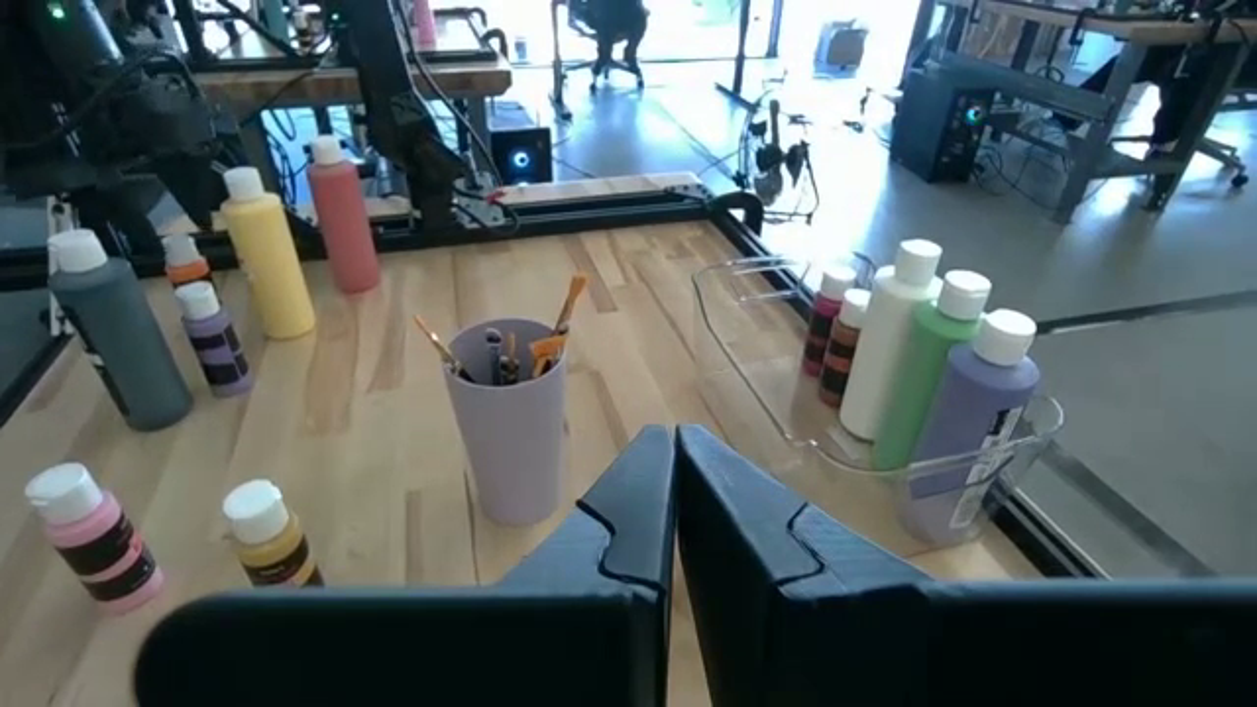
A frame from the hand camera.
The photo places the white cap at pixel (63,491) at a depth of 34 centimetres.
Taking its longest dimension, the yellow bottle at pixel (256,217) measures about 16 centimetres.
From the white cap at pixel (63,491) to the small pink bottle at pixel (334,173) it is 39 centimetres.
